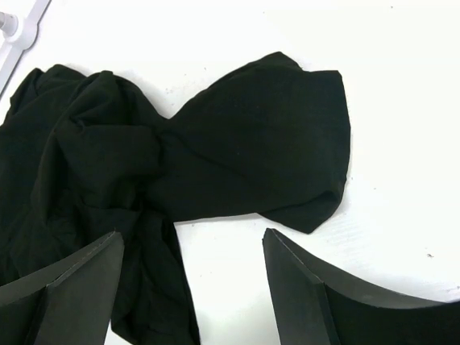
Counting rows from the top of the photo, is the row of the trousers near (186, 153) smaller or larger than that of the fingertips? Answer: smaller
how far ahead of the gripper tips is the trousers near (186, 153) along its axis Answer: 17.8 centimetres
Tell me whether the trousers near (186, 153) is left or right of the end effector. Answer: left
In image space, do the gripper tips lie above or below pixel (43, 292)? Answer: above
